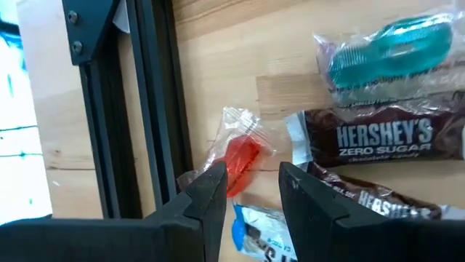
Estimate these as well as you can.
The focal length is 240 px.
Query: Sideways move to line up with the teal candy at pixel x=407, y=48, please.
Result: 2.4 in to the right
